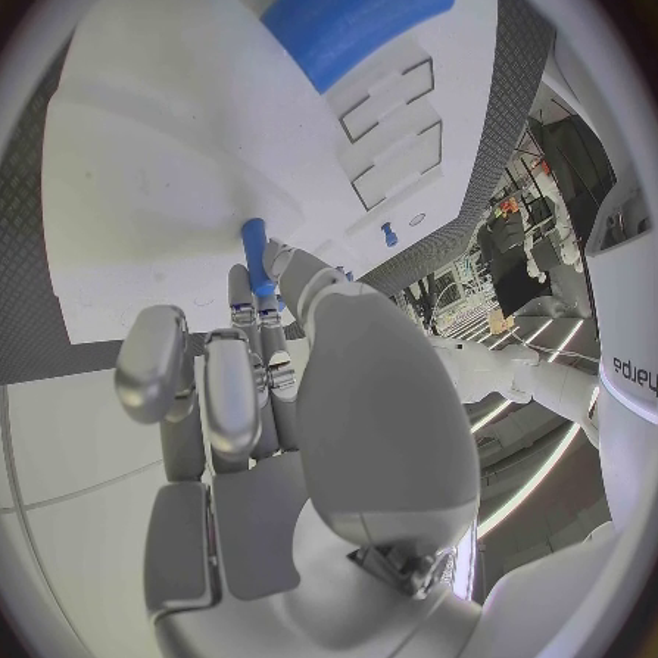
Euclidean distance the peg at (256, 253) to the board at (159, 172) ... 0.068 m
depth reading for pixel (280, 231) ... 0.146 m
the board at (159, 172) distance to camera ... 0.063 m
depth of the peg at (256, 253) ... 0.115 m
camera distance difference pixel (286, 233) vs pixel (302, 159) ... 0.048 m
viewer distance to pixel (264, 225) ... 0.122 m
